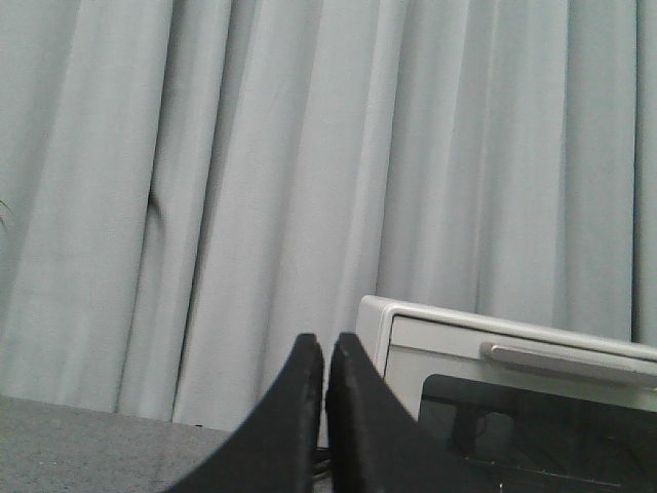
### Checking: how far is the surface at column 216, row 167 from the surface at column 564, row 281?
Looks like 51.7 centimetres.

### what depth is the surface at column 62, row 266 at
Maybe 67.9 centimetres.

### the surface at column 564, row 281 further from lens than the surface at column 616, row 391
Yes.

